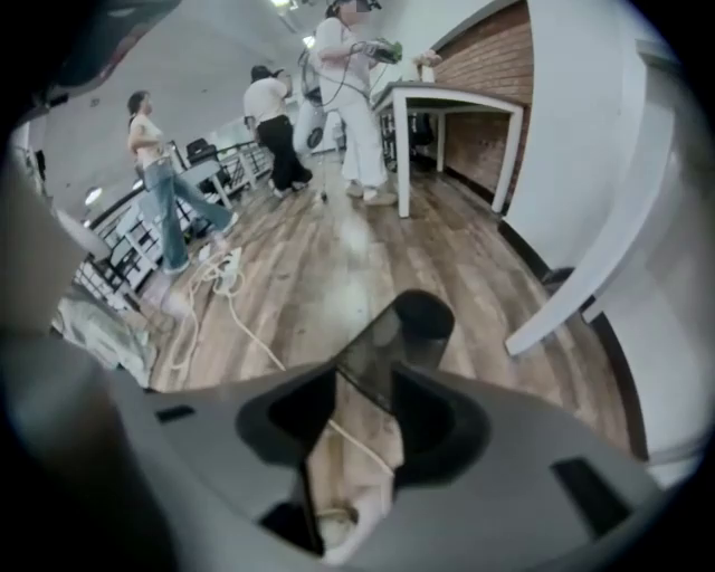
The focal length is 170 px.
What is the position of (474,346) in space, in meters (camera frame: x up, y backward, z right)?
(-0.210, -0.454, 0.361)

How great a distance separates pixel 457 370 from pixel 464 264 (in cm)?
47.5

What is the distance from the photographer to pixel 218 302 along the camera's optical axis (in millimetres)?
745

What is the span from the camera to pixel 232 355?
533mm

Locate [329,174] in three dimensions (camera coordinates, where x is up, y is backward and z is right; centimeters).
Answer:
(155.8, -218.5, -47.0)

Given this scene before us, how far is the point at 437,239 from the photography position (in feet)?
2.734

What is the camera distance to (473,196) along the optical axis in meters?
1.181

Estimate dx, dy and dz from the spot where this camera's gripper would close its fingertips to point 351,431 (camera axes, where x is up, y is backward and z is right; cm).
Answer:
(-34.7, -24.8, -1.9)

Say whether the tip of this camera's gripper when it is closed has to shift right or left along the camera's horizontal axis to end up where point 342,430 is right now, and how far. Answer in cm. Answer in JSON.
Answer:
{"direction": "left", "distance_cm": 4.3}

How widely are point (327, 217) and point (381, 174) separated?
49.0 centimetres

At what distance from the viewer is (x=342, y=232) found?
99.6 centimetres

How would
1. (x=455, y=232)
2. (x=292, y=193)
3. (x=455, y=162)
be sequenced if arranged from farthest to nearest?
(x=292, y=193), (x=455, y=162), (x=455, y=232)

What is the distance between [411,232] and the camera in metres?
0.904

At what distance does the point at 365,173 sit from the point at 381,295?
2.896 ft

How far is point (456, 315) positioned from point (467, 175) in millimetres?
1483

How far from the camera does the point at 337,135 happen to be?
13.899ft

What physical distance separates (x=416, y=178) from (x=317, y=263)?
59.82 inches

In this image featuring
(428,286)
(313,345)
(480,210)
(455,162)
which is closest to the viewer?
(313,345)

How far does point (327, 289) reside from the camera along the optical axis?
704mm

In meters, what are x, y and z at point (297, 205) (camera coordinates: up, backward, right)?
(0.743, -1.490, -0.617)

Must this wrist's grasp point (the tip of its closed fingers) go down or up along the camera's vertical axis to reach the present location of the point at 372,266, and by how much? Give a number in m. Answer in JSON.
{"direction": "up", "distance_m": 0.121}

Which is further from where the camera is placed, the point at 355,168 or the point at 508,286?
the point at 355,168

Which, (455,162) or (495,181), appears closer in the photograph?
(495,181)

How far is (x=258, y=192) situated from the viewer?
2.308 metres

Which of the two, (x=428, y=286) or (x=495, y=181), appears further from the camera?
(x=495, y=181)

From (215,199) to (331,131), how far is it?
13.702 ft

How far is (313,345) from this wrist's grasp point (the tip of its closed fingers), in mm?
492
